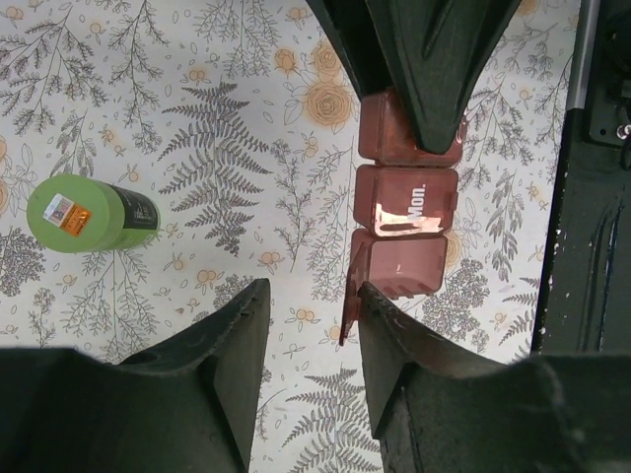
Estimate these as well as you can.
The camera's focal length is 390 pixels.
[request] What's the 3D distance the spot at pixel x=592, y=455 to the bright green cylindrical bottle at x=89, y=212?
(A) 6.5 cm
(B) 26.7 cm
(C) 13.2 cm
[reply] B
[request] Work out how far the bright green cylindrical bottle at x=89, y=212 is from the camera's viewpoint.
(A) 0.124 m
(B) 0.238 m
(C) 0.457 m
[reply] B
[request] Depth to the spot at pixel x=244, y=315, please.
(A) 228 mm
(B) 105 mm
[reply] B
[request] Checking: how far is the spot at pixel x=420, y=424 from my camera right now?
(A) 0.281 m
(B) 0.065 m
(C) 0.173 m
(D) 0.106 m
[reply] B
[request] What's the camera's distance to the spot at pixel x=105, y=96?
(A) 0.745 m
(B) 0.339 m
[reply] B
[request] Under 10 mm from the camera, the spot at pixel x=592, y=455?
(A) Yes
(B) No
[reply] B
